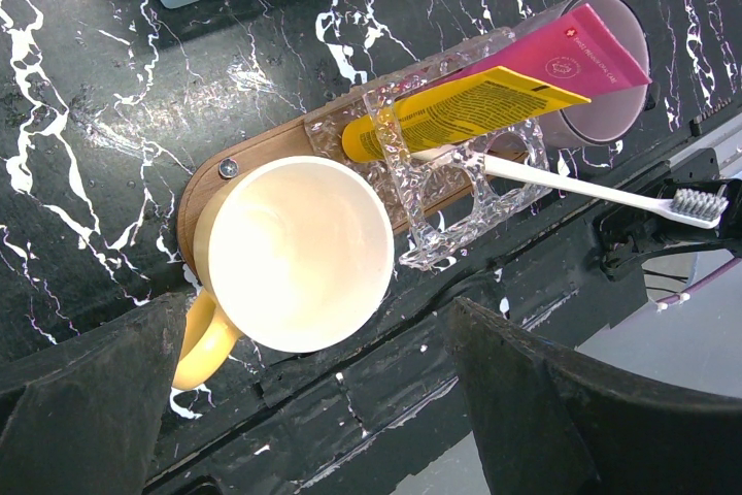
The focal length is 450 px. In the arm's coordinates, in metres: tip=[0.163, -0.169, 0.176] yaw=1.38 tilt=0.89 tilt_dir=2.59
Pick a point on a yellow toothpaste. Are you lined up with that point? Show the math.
Yellow toothpaste: at (473, 105)
Spot straight below the gripper: (270, 285)
Offset right in the image: about 0.073 m
Offset up in the image: about 0.075 m
Image right, in the arm's axes = (cos(yaw), sin(yaw)) = (cos(1.38), sin(1.38)) = (0.190, 0.982)
Image up, in the arm's axes = (-sin(yaw), cos(yaw)) = (-0.982, 0.190)
Move = offset right * image right + offset up * image up = 0.073 * (0.190, 0.982) + 0.075 * (-0.982, 0.190) = (-0.060, 0.086) m
New position = tip + move = (0.163, -0.169) + (-0.060, 0.086) = (0.103, -0.083) m
Distance to move = sqrt((-0.060)^2 + 0.086^2) = 0.105 m
Lined up (within 0.02 m)? 0.105 >= 0.02, so no
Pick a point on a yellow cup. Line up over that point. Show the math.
Yellow cup: at (295, 232)
Spot straight below the gripper: (270, 285)
Offset right in the image: about 0.015 m
Offset up in the image: about 0.022 m
Image right, in the arm's axes = (cos(yaw), sin(yaw)) = (cos(1.38), sin(1.38)) = (0.190, 0.982)
Image up, in the arm's axes = (-sin(yaw), cos(yaw)) = (-0.982, 0.190)
Move = offset right * image right + offset up * image up = 0.015 * (0.190, 0.982) + 0.022 * (-0.982, 0.190) = (-0.019, 0.019) m
New position = tip + move = (0.163, -0.169) + (-0.019, 0.019) = (0.144, -0.150) m
Distance to move = sqrt((-0.019)^2 + 0.019^2) = 0.027 m
Lined up already (within 0.02 m)? 0.027 >= 0.02, so no
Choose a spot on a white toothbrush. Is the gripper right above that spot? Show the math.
White toothbrush: at (695, 208)
Spot straight below the gripper: (270, 285)
Offset right in the image: about 0.189 m
Offset up in the image: about 0.034 m
Image right, in the arm's axes = (cos(yaw), sin(yaw)) = (cos(1.38), sin(1.38)) = (0.190, 0.982)
Image up, in the arm's axes = (-sin(yaw), cos(yaw)) = (-0.982, 0.190)
Move = offset right * image right + offset up * image up = 0.189 * (0.190, 0.982) + 0.034 * (-0.982, 0.190) = (0.003, 0.192) m
New position = tip + move = (0.163, -0.169) + (0.003, 0.192) = (0.166, 0.023) m
Distance to move = sqrt(0.003^2 + 0.192^2) = 0.192 m
Lined up (within 0.02 m)? 0.192 >= 0.02, so no
